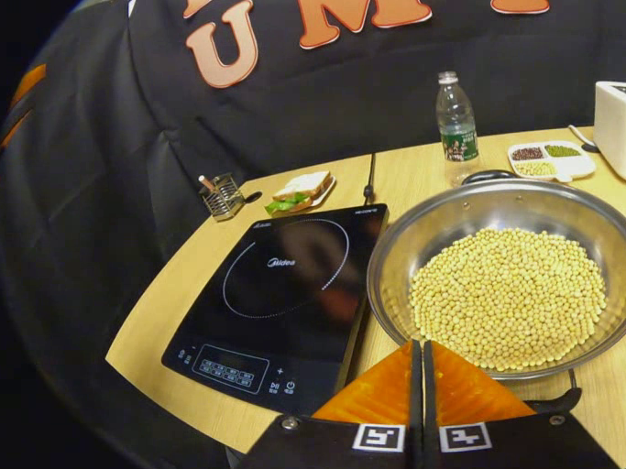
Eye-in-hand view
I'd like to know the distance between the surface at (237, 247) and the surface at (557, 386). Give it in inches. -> 18.1 in
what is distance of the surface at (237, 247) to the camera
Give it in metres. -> 0.471 m
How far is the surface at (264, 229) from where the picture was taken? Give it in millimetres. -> 490 mm
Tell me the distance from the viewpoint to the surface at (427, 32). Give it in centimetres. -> 51.2 cm
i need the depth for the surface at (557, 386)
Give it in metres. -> 0.138 m
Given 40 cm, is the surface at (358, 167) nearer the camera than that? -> no
